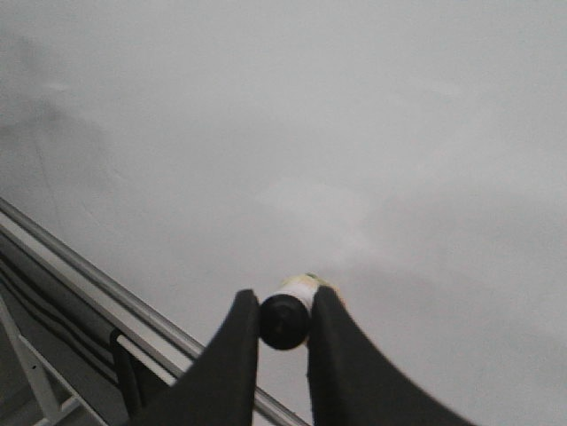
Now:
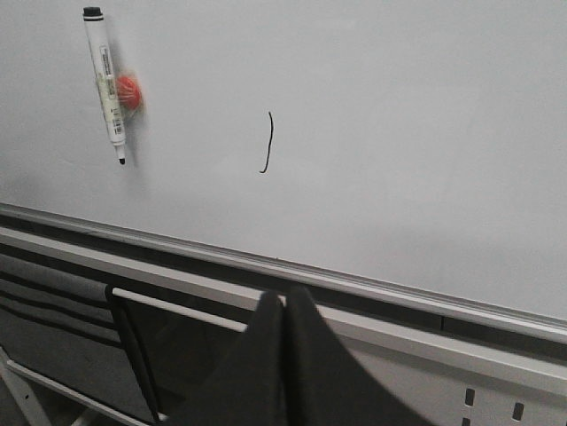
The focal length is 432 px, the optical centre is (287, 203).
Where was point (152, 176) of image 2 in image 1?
[174, 267]
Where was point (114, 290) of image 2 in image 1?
[119, 338]
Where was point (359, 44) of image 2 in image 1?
[475, 260]
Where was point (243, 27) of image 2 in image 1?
[313, 172]
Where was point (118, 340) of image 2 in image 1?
[118, 381]
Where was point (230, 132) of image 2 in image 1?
[271, 270]
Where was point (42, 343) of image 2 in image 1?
[50, 343]
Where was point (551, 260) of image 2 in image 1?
out of view
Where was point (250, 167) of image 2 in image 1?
hidden
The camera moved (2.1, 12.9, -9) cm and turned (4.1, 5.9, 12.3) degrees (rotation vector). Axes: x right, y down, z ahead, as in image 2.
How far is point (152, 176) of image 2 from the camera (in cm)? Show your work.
Match in image 1: (174, 267)
Lens distortion: small
Without the rotation = (174, 267) rotated by (-4.1, -5.9, -12.3) degrees = (144, 330)
Shift in y = 330 − 176 = 154 px
Pixels from centre = 330 − 203 = 127 px
Depth = (focal length × move down − pixels from centre × move ahead) ÷ shift = (432 × 12.9 − 127 × (-9)) ÷ 154 = (5572.8 − (-1143)) ÷ 154 = 6715.8 ÷ 154 = 43.6 cm
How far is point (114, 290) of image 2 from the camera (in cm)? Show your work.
Match in image 1: (119, 338)
Lens distortion: small
Without the rotation = (119, 338) rotated by (-4.1, -5.9, -12.3) degrees = (99, 420)
Shift in y = 420 − 290 = 130 px
Pixels from centre = 420 − 203 = 217 px
Depth = (focal length × move down − pixels from centre × move ahead) ÷ shift = (432 × 12.9 − 217 × (-9)) ÷ 130 = (5572.8 − (-1953)) ÷ 130 = 7525.8 ÷ 130 = 57.9 cm
